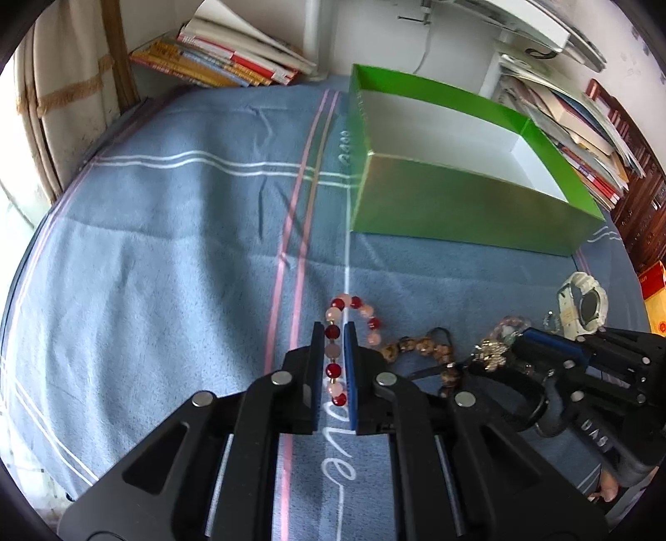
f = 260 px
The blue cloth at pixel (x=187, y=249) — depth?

Approx. 165 millimetres.

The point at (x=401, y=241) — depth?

Approx. 191 millimetres.

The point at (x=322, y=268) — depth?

Approx. 173 millimetres.

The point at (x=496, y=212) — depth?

Approx. 160 millimetres.

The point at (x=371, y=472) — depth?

Approx. 108 millimetres.

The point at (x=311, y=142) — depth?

Approx. 246 millimetres.

